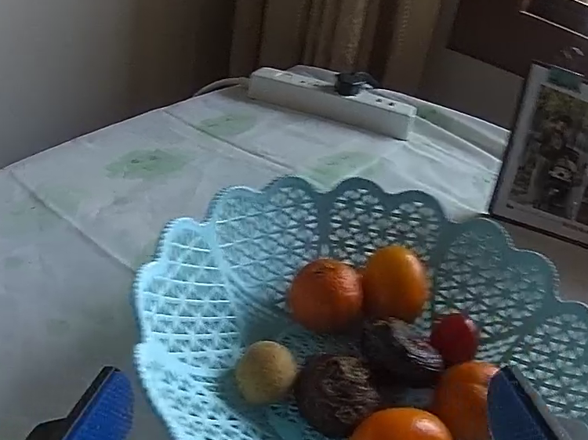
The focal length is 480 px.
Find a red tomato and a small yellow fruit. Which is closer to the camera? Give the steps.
Red tomato: pixel (453, 336), depth: about 23.0 cm
Small yellow fruit: pixel (263, 373), depth: about 19.6 cm
Depths: 19.6 < 23.0
Closer: small yellow fruit
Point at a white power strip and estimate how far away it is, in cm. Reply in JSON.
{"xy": [329, 102], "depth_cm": 51.0}
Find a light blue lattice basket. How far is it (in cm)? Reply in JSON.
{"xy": [523, 278], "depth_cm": 25.0}
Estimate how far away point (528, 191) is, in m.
0.392
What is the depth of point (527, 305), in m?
0.243
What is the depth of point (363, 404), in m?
0.191
